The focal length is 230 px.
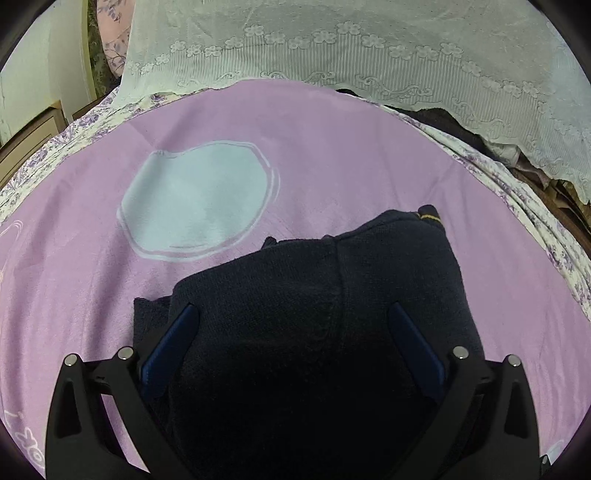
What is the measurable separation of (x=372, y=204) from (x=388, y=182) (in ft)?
0.162

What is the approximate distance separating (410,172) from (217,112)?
310mm

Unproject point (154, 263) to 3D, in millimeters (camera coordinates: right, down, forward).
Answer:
(-100, 15, 142)

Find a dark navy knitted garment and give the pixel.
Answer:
(314, 295)

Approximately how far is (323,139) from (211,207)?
6.66 inches

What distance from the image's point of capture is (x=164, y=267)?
0.142m

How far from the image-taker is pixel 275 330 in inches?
3.81

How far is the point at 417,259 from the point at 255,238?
111mm

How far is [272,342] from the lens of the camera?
9.3cm

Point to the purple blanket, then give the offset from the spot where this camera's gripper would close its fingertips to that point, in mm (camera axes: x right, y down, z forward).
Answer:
[332, 148], offset (48, -147, 124)

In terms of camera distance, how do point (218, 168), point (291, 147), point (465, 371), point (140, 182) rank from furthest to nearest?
point (291, 147)
point (218, 168)
point (140, 182)
point (465, 371)

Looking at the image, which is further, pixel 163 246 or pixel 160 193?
pixel 160 193

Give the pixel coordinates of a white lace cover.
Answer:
(369,48)

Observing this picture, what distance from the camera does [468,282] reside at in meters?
0.158

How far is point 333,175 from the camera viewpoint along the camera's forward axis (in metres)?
0.220

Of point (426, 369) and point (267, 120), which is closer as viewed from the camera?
point (426, 369)

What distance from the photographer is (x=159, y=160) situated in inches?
8.13

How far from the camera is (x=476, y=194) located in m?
0.246

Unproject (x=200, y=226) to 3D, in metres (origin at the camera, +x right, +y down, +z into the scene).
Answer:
(-0.072, -0.012, 0.168)

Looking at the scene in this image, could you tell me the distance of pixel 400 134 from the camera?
0.296 meters
